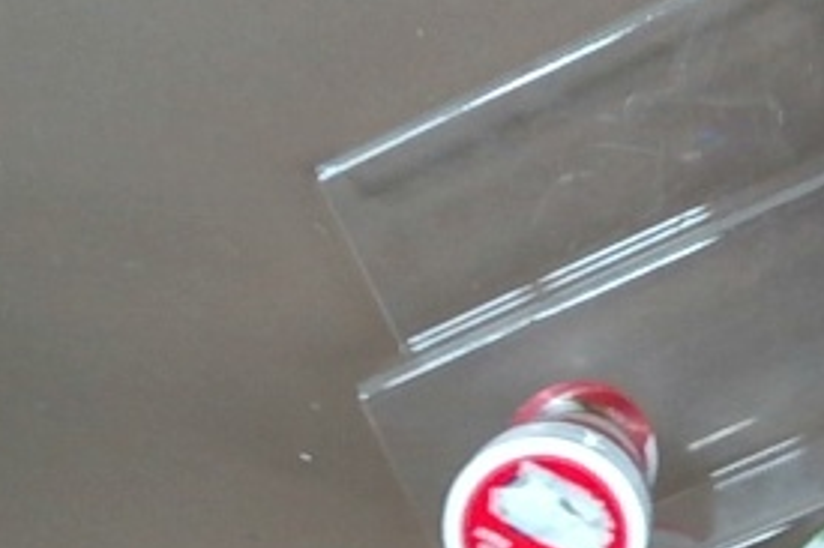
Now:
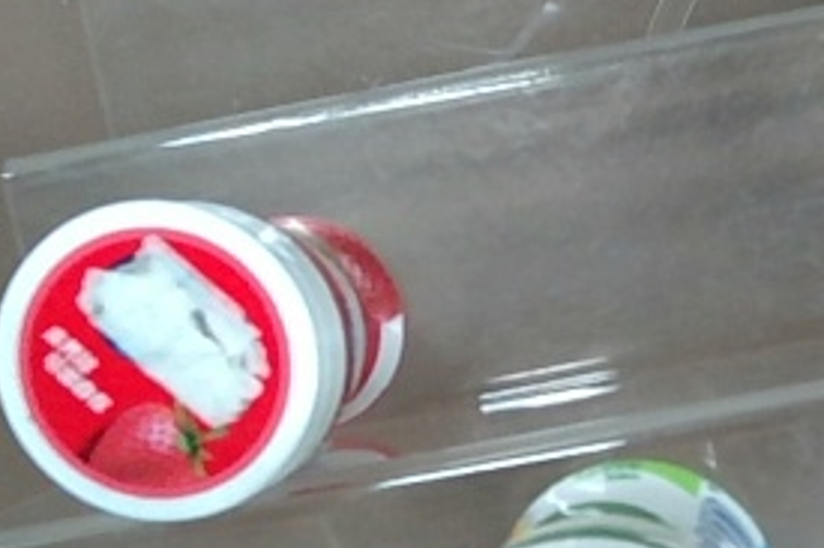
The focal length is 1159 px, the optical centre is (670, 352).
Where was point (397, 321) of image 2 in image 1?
[650, 439]
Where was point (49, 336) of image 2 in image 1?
[477, 533]
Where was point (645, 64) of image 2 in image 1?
[775, 208]
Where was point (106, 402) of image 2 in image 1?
out of view
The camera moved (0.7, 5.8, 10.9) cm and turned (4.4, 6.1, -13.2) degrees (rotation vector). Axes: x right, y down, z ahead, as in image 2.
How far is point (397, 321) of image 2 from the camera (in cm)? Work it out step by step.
Match in image 1: (650, 439)
Lens distortion: small
With the camera's turn undone = (650, 439) rotated by (-4.4, -6.1, 13.2) degrees = (496, 508)
Disparity in y = 508 - 321 = 187 px
Pixels from centre = 508 - 352 = 156 px
Depth = (focal length * move down - pixels from centre * move ahead) / disparity = (1159 * 5.8 - 156 * 10.9) / 187 = (6722.2 - 1700.4) / 187 = 5021.8 / 187 = 26.9 cm
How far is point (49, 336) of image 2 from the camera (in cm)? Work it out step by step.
Match in image 1: (477, 533)
Lens distortion: small
With the camera's turn undone = (477, 533) rotated by (-4.4, -6.1, 13.2) degrees = (296, 565)
Disparity in x = 296 - 49 = 247 px
Pixels from centre = 296 - 670 = -374 px
Depth = (focal length * move right - pixels from centre * move ahead) / disparity = (1159 * 0.7 - (-374) * 10.9) / 247 = (811.3 - (-4076.6)) / 247 = 4887.9 / 247 = 19.8 cm
